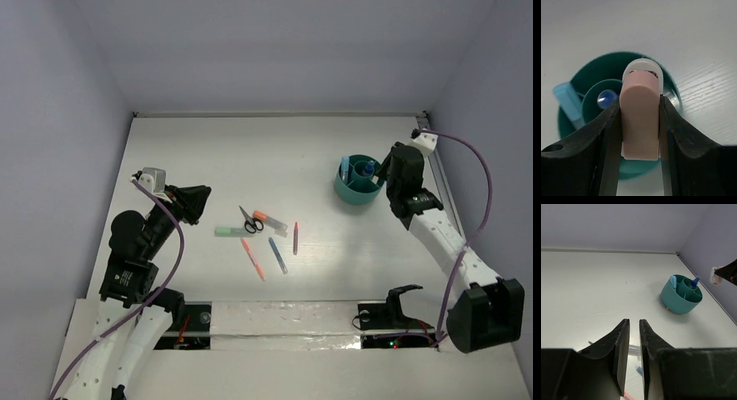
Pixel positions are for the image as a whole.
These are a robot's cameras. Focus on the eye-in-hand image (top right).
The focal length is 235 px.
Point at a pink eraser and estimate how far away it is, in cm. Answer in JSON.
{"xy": [639, 127], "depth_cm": 13.8}
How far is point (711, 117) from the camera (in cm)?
33.1
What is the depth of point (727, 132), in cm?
32.1
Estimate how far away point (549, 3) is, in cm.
46.4
